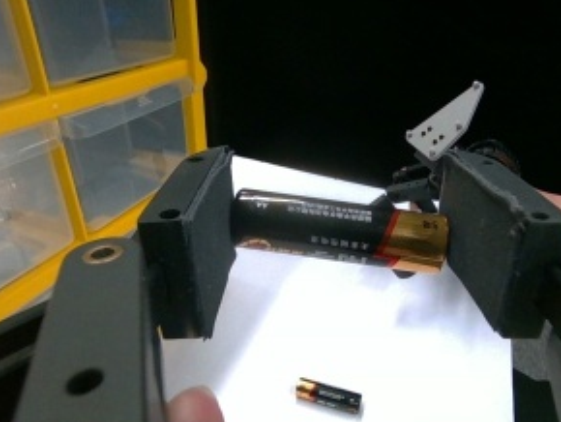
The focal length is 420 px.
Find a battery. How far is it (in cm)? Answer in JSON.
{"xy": [291, 223], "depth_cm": 11.5}
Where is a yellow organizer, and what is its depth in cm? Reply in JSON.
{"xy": [55, 117], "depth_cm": 22.8}
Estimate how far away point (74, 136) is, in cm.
23.7
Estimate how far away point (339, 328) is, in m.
0.382
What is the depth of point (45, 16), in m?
0.214
